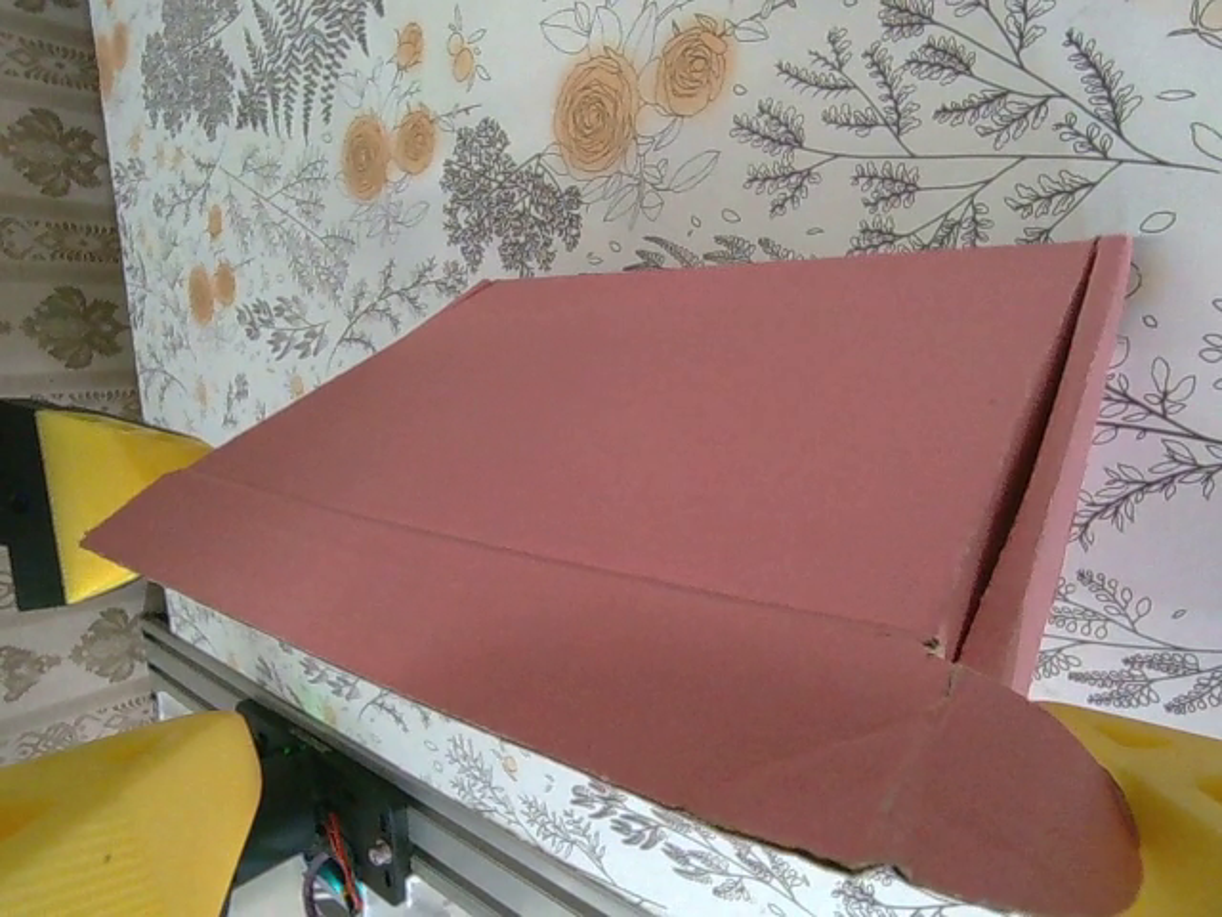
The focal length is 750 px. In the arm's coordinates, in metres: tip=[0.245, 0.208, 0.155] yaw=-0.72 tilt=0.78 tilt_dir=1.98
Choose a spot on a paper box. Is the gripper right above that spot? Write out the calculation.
Paper box: pixel (726, 478)
Spot straight below the gripper: (974, 533)
Offset right in the image ~ -0.006 m
Offset up in the image ~ 0.028 m
Image right, in the arm's axes = (cos(yaw), sin(yaw)) = (cos(-0.72), sin(-0.72)) = (0.752, -0.659)
Image up, in the arm's axes = (-sin(yaw), cos(yaw)) = (0.659, 0.752)
Move = offset right * image right + offset up * image up = -0.006 * (0.752, -0.659) + 0.028 * (0.659, 0.752) = (0.014, 0.025) m
Target = tip + move = (0.245, 0.208) + (0.014, 0.025) = (0.259, 0.233) m
Length of the move = sqrt(0.014**2 + 0.025**2) = 0.029 m
Lined up (within 0.02 m)? 0.029 >= 0.02, so no
